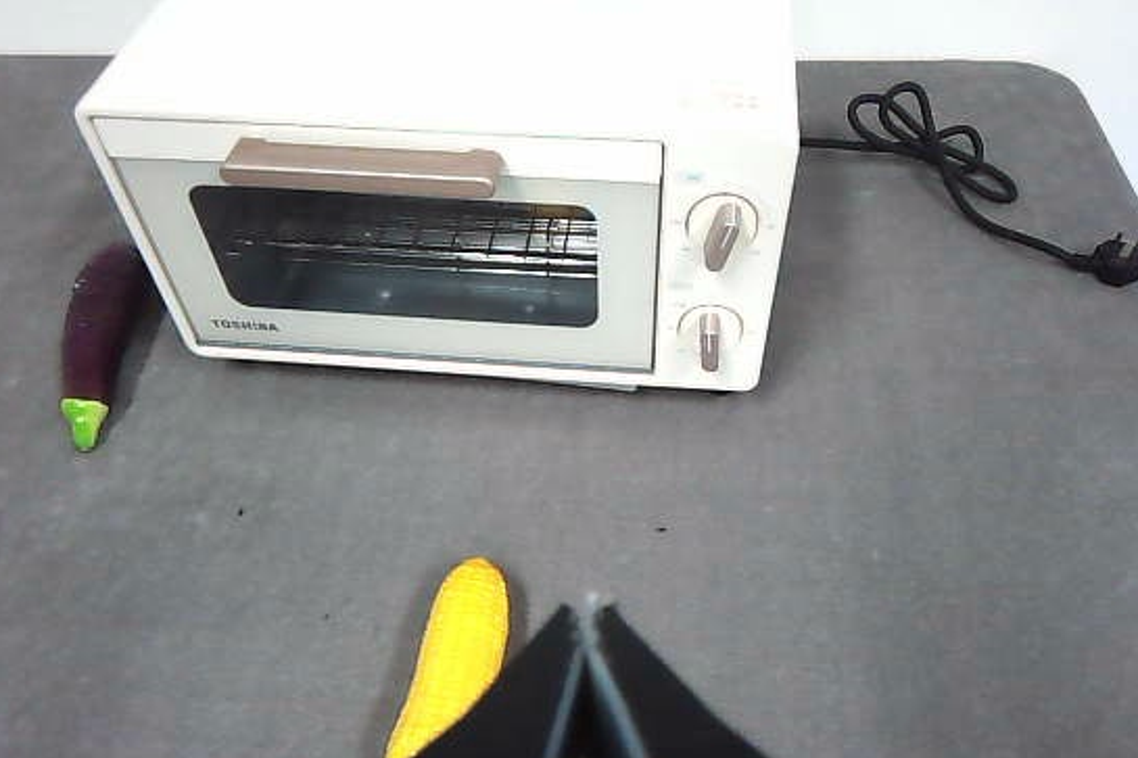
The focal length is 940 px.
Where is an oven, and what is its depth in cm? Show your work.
Position in the image: (456, 172)
Opposite edges: (101, 168), (794, 168)
Apparent span = 794 − 101 = 693 px
Real span ≈ 35.6 cm
Depth = focal length × real span ÷ apparent span = 940 × 35.6 ÷ 693 = 48.3 cm
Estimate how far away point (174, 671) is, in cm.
49.0
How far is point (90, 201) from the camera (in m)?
0.740
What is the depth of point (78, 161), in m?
0.775
